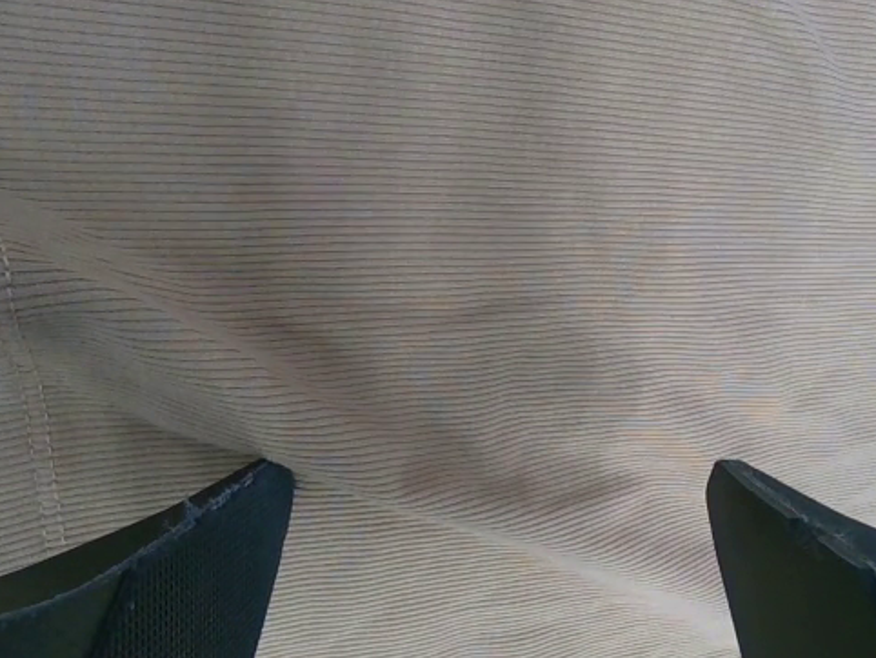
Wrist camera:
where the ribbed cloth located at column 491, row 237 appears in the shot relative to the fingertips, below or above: Above.
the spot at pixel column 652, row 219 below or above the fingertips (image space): Above.
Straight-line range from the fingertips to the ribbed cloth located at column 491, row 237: 0.05m.
